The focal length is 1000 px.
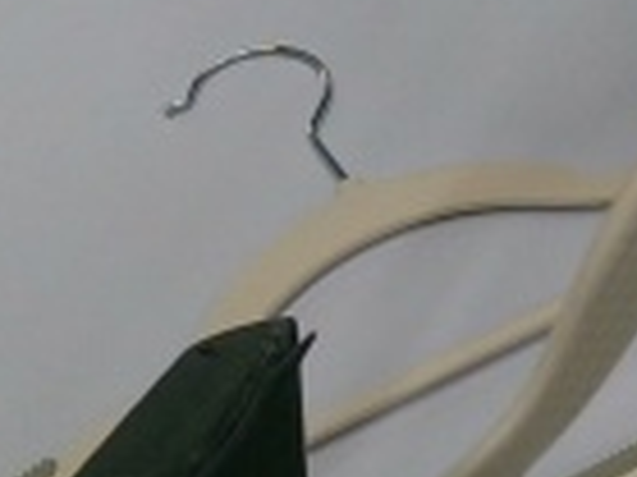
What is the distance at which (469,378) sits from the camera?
0.826ft

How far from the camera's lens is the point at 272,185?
1.015 ft

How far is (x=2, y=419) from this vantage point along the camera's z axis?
0.271 m

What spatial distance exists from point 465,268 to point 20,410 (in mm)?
122

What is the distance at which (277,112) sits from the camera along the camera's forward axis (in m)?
0.330

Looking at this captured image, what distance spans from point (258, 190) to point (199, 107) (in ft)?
0.147

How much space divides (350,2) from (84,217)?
12.1 cm

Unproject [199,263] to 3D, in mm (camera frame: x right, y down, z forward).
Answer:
(-32, 8, 294)

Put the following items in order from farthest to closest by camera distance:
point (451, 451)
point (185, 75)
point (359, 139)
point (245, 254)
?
point (185, 75)
point (359, 139)
point (245, 254)
point (451, 451)

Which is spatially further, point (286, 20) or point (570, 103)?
point (286, 20)

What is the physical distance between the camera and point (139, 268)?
0.973 ft

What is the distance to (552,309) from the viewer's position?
0.258 m

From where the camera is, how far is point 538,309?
26.0 cm

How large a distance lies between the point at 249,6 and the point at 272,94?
0.160 ft

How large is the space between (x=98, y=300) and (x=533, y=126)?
0.138 meters

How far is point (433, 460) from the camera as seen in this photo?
238mm

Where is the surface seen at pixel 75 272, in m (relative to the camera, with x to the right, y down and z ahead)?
(-0.067, 0.011, 0.300)

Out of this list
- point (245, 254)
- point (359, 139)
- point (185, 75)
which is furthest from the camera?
point (185, 75)

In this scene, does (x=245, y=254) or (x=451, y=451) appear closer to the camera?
(x=451, y=451)

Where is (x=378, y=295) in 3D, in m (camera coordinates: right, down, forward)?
(0.017, 0.016, 0.274)

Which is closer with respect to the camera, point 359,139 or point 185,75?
point 359,139

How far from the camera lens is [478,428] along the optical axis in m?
0.241

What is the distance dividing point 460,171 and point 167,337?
3.80 inches
